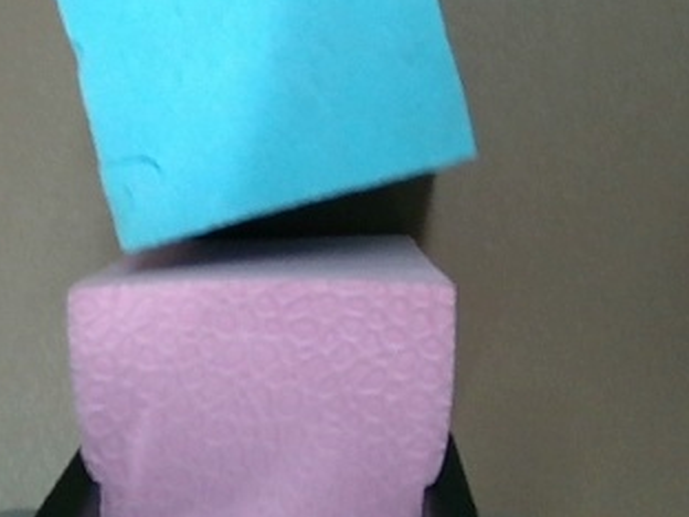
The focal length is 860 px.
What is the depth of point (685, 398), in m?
0.193
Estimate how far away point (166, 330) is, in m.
0.130
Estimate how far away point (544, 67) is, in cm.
19.1
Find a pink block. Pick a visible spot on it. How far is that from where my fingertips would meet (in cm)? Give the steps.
Where the fingertips would meet: pixel (271, 499), depth ≈ 16.4 cm
Pink block: pixel (263, 456), depth ≈ 13.1 cm
Forward = object depth - fingertip depth = 13.1 - 16.4 = -3.3 cm
Right of the fingertips ≈ 0.1 cm
Down from the fingertips ≈ -1.9 cm
Straight-line distance = sqrt(forward^2 + right^2 + down^2) = sqrt((-3.3)^2 + 0.1^2 + (-1.9)^2) = 3.8 cm
